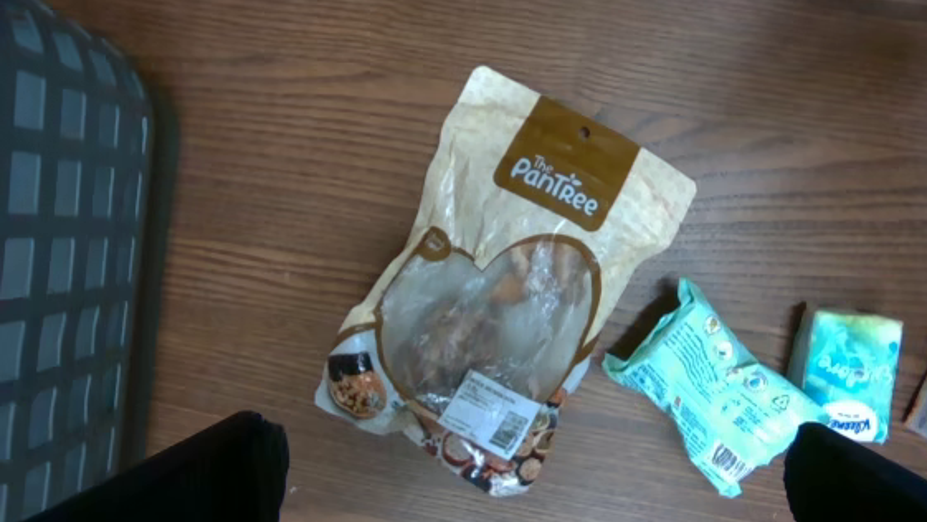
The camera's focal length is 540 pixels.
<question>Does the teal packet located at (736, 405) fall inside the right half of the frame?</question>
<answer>yes</answer>
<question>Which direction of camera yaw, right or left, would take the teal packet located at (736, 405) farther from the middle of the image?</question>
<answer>left</answer>
